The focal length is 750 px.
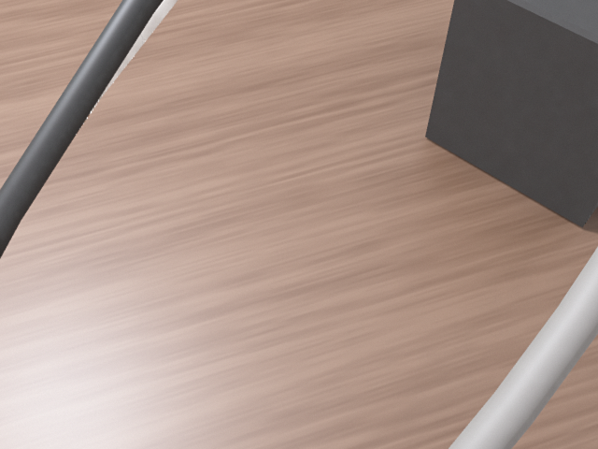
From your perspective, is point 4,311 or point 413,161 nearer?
point 4,311

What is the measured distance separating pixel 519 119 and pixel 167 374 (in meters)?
0.215

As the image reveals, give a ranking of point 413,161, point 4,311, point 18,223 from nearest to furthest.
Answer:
point 18,223
point 4,311
point 413,161

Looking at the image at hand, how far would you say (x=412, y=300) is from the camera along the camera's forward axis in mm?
380

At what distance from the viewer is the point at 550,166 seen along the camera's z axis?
38.5 centimetres

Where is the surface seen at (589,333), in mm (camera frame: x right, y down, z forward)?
(71, 27, 183)

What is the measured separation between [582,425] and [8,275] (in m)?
0.292

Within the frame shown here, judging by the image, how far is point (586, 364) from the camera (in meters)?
0.361

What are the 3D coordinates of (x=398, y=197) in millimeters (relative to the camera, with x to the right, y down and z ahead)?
(55, -15, 415)

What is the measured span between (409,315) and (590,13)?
0.533ft

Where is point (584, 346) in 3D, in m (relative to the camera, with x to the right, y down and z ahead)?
(0.070, 0.030, 0.184)

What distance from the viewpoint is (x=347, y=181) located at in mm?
421

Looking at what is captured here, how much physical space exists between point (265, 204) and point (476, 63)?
0.133 m

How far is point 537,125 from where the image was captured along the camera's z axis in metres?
0.372

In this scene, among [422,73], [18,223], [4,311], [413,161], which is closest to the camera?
[18,223]

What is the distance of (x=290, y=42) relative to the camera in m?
0.480

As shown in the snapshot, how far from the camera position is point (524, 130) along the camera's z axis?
38.0 centimetres

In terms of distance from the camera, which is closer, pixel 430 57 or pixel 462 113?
pixel 462 113

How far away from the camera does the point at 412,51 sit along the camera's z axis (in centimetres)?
47.5

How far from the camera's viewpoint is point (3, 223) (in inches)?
3.48

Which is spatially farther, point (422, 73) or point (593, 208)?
point (422, 73)

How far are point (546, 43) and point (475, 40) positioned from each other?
0.122ft

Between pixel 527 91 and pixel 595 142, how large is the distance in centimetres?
4.0
